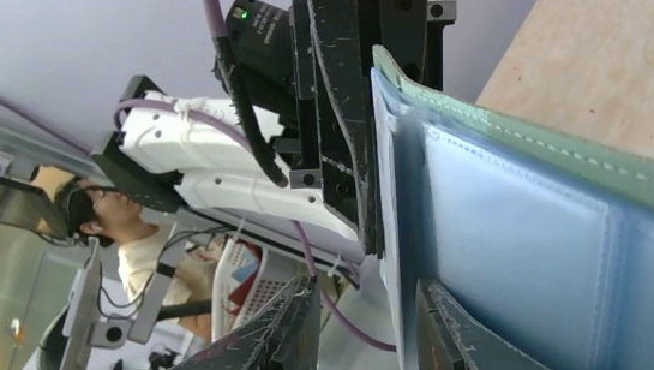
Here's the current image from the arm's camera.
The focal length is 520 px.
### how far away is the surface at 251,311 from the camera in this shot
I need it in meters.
0.936

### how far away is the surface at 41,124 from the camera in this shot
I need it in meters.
0.800

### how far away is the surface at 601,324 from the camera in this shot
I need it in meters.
0.096

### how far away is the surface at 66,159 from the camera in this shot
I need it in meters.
0.801

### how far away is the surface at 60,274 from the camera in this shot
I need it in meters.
3.100

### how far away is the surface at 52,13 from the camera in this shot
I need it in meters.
0.737

